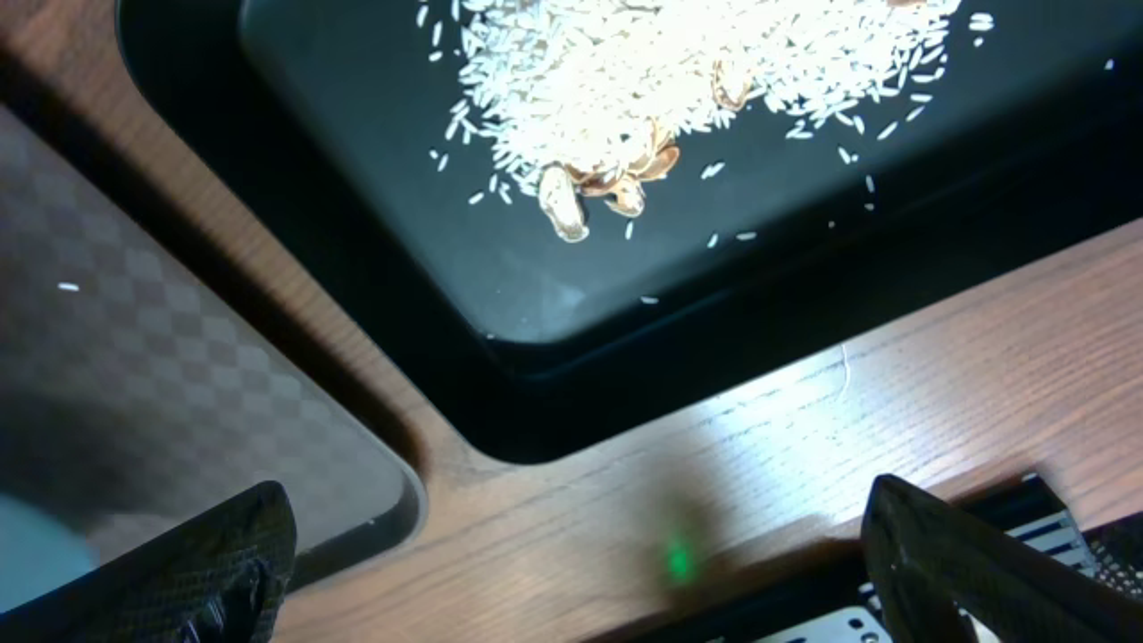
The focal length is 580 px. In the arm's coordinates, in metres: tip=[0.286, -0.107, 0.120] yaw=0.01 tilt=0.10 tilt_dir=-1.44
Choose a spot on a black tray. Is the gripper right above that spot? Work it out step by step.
Black tray: at (295, 86)
Going straight down, the gripper lands at: (563, 233)
Offset right in the image ≈ -0.085 m
Offset up in the image ≈ 0.050 m
Image right, in the arm's axes = (cos(yaw), sin(yaw)) = (cos(0.01), sin(0.01)) = (1.000, 0.010)
Image up, in the arm's axes = (-sin(yaw), cos(yaw)) = (-0.010, 1.000)
Move = offset right · image right + offset up · image up = -0.085 · (1.000, 0.010) + 0.050 · (-0.010, 1.000) = (-0.086, 0.049) m
Target = tip + move = (0.286, -0.107) + (-0.086, 0.049) = (0.200, -0.058) m
Distance to move = √((-0.086)² + 0.049²) = 0.099 m
Lined up (within 0.02 m)? 0.099 ≥ 0.02, so no
